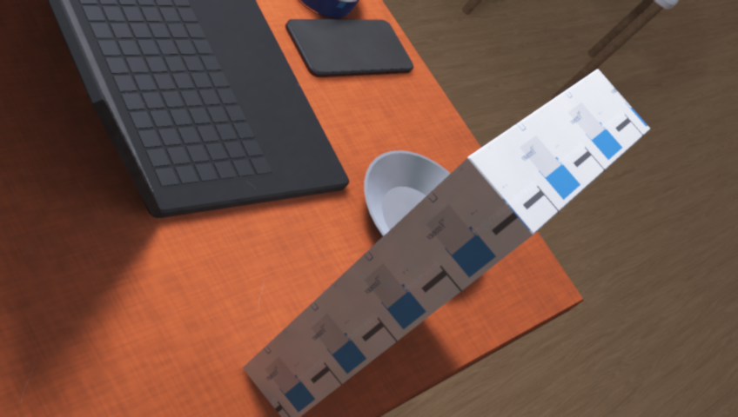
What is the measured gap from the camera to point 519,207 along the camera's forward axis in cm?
52.5

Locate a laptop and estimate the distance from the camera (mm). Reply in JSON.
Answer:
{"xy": [198, 102], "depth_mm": 825}

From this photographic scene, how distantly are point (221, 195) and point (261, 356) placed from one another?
0.155 m

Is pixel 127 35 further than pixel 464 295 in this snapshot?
No

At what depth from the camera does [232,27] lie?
2.970 ft

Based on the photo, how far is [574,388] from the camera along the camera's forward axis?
2.173 m

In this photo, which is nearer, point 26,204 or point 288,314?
point 26,204

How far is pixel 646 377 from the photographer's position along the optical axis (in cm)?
234.1

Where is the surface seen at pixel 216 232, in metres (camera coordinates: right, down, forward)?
(-0.126, 0.020, 0.774)

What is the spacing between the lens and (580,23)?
318.9cm

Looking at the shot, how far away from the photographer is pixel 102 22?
2.675 ft

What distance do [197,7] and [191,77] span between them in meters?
0.093

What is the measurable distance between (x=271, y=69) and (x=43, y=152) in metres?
0.255

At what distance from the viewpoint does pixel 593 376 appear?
2.234 metres

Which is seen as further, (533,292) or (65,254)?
(533,292)

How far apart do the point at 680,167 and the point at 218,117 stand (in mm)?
2476

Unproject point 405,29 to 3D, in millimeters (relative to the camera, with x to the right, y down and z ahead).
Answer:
(102, -498, 2596)

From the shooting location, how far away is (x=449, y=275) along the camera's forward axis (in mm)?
565

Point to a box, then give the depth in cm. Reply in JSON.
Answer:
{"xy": [448, 241], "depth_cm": 55.5}
